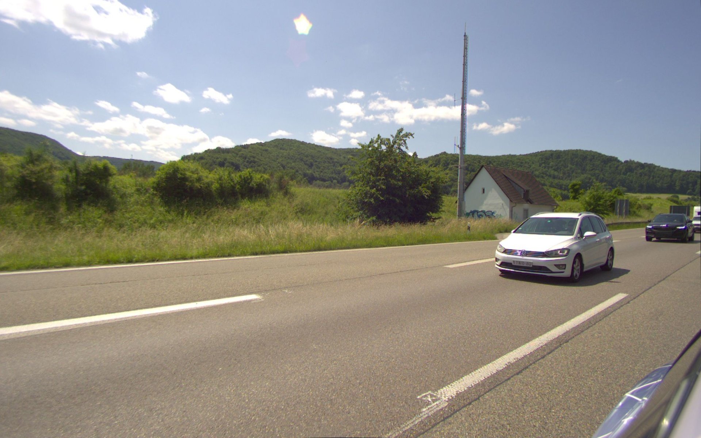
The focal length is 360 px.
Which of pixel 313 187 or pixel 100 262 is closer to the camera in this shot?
pixel 100 262

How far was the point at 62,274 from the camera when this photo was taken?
8876mm

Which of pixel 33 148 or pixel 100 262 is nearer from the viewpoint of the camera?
pixel 100 262

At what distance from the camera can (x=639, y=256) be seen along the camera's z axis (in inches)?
502

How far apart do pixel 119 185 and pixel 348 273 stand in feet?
75.8

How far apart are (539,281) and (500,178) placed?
118 feet

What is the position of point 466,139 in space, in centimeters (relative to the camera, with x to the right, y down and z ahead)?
(1242, -743, 3736)

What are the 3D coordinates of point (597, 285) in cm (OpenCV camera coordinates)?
(529, 143, 764)

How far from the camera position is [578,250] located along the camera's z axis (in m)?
8.07

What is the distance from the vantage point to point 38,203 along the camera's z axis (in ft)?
68.5

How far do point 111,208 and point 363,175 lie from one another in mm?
18131

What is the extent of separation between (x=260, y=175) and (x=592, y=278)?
27.9 metres

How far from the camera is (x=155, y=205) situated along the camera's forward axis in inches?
987

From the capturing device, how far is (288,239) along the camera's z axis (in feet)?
48.2

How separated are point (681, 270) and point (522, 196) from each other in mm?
33027

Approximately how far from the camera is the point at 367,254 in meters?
13.1

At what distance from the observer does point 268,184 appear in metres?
33.7

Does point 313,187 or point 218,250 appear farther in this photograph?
point 313,187

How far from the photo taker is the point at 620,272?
29.9 ft

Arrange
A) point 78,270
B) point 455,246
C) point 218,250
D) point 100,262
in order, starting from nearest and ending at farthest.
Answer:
1. point 78,270
2. point 100,262
3. point 218,250
4. point 455,246

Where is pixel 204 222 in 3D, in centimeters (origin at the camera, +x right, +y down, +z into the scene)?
(-988, 48, 2528)

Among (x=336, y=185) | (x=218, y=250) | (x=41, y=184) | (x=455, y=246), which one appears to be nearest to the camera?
(x=218, y=250)

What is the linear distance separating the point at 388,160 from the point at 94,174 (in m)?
20.2
